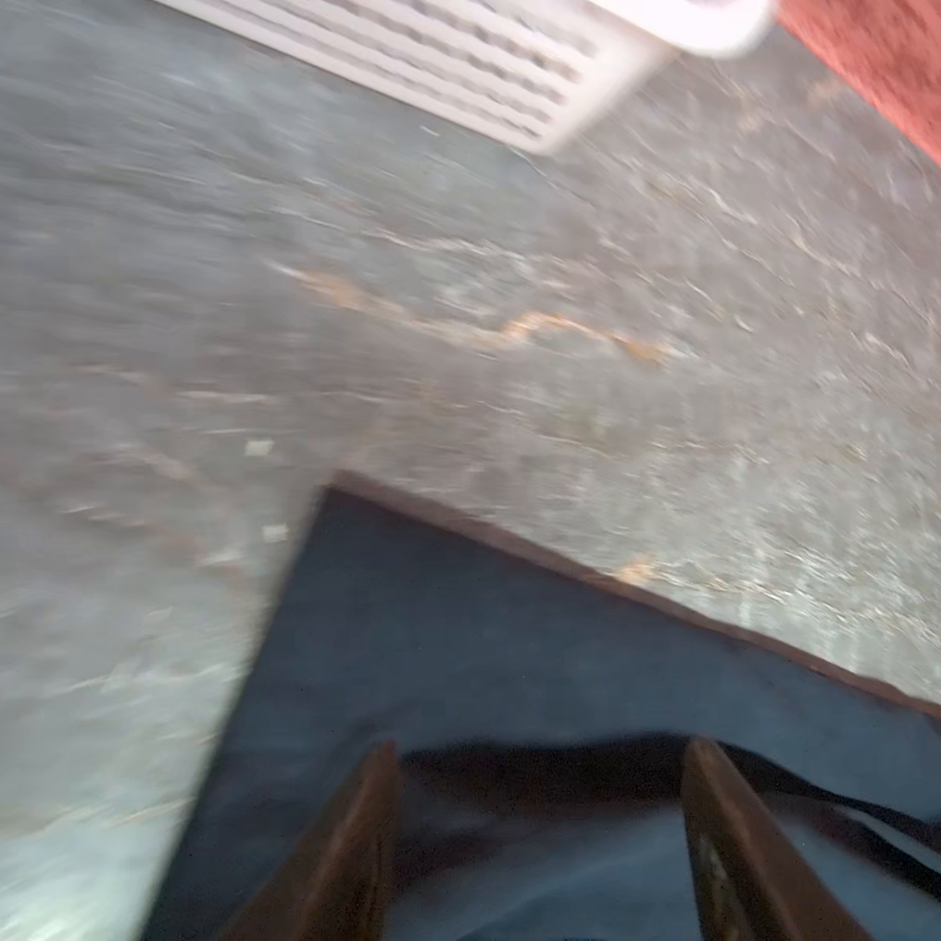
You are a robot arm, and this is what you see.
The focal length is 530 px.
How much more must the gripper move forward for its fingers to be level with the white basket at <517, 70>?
Approx. 0.173 meters
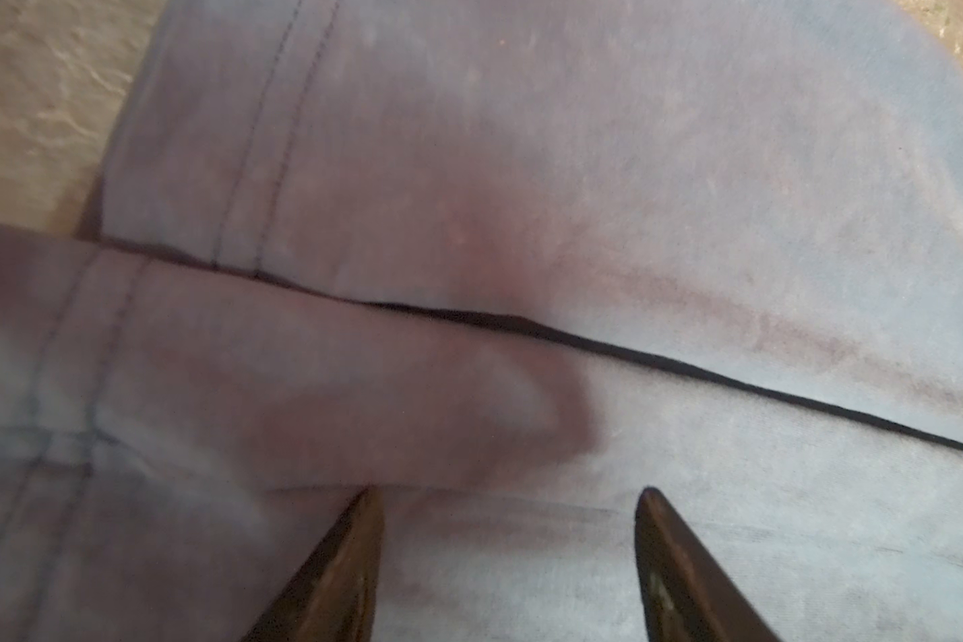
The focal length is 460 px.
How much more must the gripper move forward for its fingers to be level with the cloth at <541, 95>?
Approx. 0.056 meters
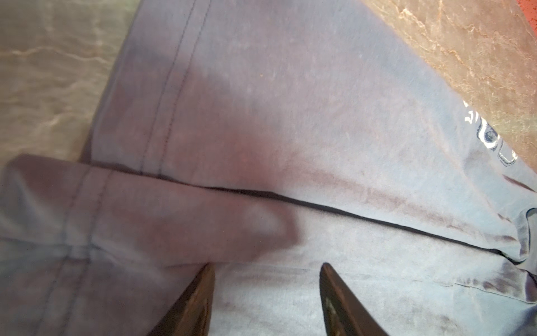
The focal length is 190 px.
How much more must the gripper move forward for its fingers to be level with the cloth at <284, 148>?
Approx. 0.045 meters
